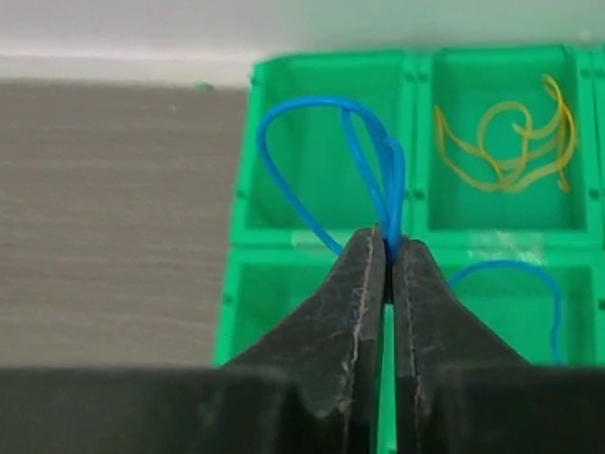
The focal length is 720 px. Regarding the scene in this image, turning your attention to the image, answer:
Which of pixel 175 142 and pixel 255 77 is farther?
pixel 175 142

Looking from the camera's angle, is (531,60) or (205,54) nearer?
(531,60)

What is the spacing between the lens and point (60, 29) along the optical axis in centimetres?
64.7

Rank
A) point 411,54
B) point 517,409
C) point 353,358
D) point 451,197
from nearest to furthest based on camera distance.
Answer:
point 517,409 → point 353,358 → point 411,54 → point 451,197

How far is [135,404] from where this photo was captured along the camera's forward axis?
0.036 meters

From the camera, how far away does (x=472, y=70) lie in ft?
1.765

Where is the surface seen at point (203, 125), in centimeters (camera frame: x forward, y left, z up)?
(62.2, 8.2, 8.7)

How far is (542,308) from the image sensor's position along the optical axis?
49.6 cm

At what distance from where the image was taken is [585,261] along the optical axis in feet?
1.389

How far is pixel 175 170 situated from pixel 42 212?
11.6cm

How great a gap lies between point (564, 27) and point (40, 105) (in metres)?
0.459

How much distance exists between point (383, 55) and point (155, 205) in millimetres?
221

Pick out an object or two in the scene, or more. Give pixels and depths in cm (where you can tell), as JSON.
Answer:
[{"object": "blue cable", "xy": [323, 137]}, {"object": "yellow-orange cable", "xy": [509, 142]}, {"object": "bin", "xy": [429, 64], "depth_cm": 49.7}]

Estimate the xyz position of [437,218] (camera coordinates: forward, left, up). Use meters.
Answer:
(0.531, -0.102, 0.006)

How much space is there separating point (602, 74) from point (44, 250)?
17.92 inches

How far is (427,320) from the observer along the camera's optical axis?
9.7cm

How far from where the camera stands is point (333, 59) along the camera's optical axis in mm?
559

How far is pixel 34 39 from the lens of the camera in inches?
26.32
